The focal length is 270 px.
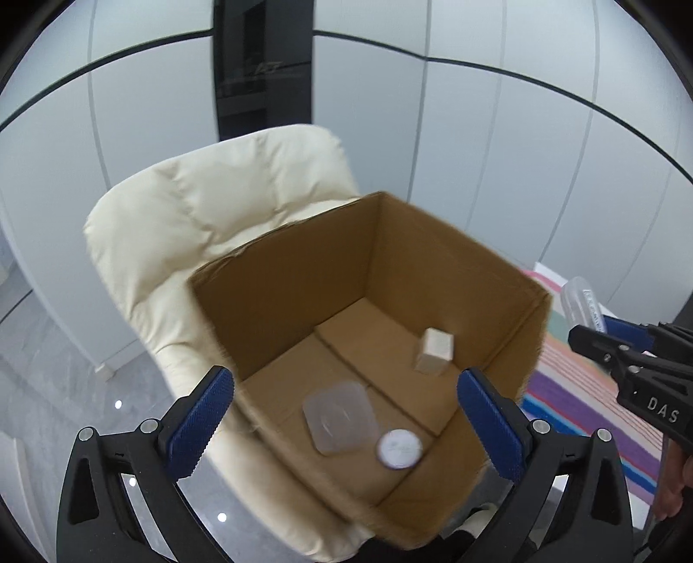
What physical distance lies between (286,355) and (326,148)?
39.2 cm

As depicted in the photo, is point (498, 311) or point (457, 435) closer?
point (457, 435)

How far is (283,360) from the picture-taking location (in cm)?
39.9

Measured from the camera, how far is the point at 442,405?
357 millimetres

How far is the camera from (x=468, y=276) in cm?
32.6

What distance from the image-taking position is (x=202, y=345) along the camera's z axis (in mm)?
337

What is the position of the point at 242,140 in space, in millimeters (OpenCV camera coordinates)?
(-183, -273, 396)

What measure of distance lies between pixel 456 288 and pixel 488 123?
117.1 centimetres

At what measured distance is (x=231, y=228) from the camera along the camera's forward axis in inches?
16.35

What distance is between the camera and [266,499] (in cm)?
17.3

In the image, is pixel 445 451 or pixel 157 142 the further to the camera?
pixel 157 142

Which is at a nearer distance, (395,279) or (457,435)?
(457,435)

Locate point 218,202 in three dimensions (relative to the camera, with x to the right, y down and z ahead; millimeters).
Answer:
(-205, -145, 381)

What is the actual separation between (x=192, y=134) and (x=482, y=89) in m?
1.271

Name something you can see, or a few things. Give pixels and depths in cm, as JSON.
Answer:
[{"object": "small round white disc", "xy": [399, 448], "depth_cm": 29.5}, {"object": "translucent square lid", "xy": [340, 418], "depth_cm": 33.5}, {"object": "pale wooden cube", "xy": [436, 350], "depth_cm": 37.0}, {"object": "open cardboard box", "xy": [433, 242], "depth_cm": 34.3}]

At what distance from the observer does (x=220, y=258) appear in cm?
23.5

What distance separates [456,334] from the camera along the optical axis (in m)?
0.387

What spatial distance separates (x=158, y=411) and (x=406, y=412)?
2.744 feet
